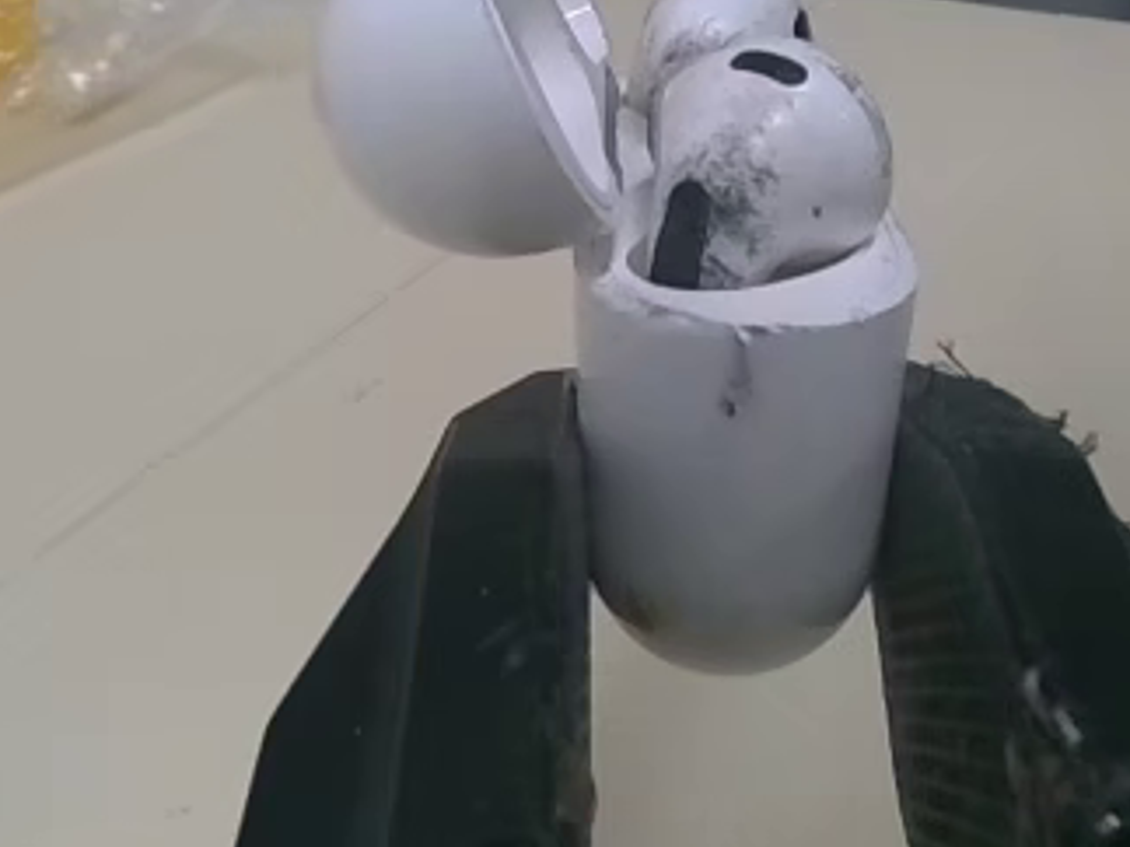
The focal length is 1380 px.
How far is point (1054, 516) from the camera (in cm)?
7.2
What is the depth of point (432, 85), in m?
0.074
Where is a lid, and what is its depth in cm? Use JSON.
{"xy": [467, 89], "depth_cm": 7.3}
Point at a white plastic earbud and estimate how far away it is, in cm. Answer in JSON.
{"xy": [771, 148], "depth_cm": 7.4}
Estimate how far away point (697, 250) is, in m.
0.075
